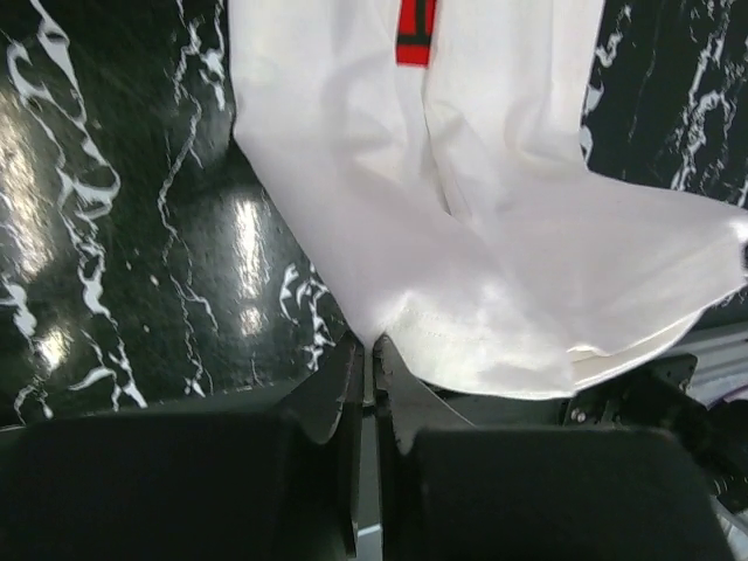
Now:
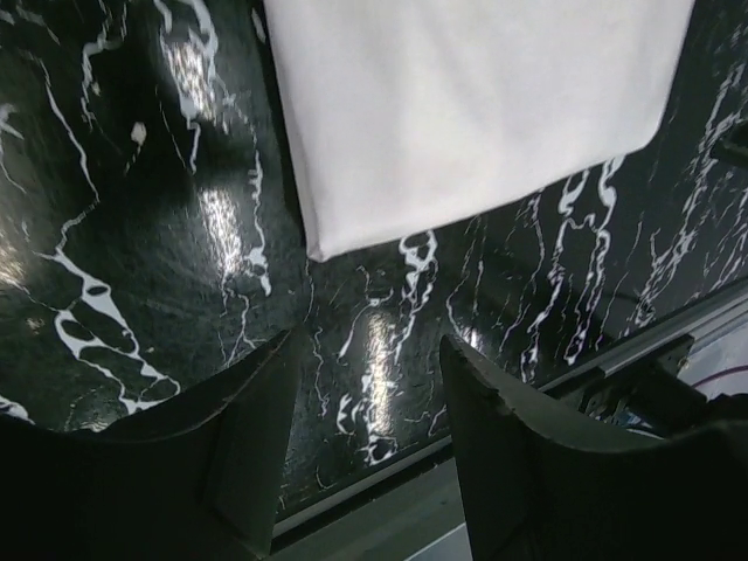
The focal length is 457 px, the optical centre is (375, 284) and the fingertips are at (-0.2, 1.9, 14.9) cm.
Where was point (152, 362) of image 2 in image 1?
[96, 141]
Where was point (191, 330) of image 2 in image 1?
[139, 117]
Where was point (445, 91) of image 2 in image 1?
out of view
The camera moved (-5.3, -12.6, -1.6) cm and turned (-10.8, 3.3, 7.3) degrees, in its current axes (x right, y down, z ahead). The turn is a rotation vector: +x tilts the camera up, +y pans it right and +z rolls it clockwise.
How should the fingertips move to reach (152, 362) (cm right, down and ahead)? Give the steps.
Match in image 1: (96, 141)
Lens distortion: small
With the camera's turn undone = (96, 141) rotated by (10.8, -3.3, -7.3) degrees = (11, 76)
Disparity in y = 76 - 362 = -286 px
Pixels from centre = 76 - 284 = -208 px
Depth = (focal length · move down - pixels from centre · move ahead) / disparity = (457 · (-12.6) - (-208) · (-1.6)) / (-286) = (-5758.2 - 332.8) / (-286) = -6091 / (-286) = 21.3 cm
Right of the camera = (x - centre x) · depth / focal length = (152 - 375) · 21.3 / 457 = -10.4 cm
Down from the camera = (y - centre y) · depth / focal length = (362 - 284) · 21.3 / 457 = 3.6 cm
Offset = (right, down, depth) - fingertips = (-10.4, 3.6, 21.3) - (-0.2, 1.9, 14.9) = (-10.2, 1.7, 6.4) cm
Would closing now pinch that exact spot? no
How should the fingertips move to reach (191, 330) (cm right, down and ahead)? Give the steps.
Match in image 1: (139, 117)
Lens distortion: small
With the camera's turn undone = (139, 117) rotated by (10.8, -3.3, -7.3) degrees = (53, 41)
Disparity in y = 41 - 330 = -289 px
Pixels from centre = 41 - 284 = -243 px
Depth = (focal length · move down - pixels from centre · move ahead) / disparity = (457 · (-12.6) - (-243) · (-1.6)) / (-289) = (-5758.2 - 388.8) / (-289) = -6147 / (-289) = 21.3 cm
Right of the camera = (x - centre x) · depth / focal length = (191 - 375) · 21.3 / 457 = -8.6 cm
Down from the camera = (y - centre y) · depth / focal length = (330 - 284) · 21.3 / 457 = 2.1 cm
Offset = (right, down, depth) - fingertips = (-8.6, 2.1, 21.3) - (-0.2, 1.9, 14.9) = (-8.4, 0.2, 6.4) cm
Would closing now pinch that exact spot? no
